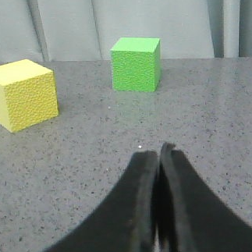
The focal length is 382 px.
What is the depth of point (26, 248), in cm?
28.3
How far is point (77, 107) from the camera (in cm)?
49.5
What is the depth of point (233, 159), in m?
0.382
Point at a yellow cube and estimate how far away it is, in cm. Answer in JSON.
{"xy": [20, 93], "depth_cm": 42.8}
